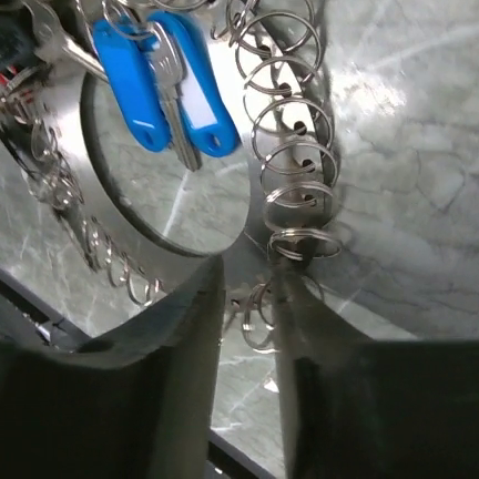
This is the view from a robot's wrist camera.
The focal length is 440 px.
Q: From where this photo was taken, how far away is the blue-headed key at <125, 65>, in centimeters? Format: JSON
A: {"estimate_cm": 14}
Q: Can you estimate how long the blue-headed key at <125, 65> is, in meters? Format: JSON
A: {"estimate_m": 0.05}
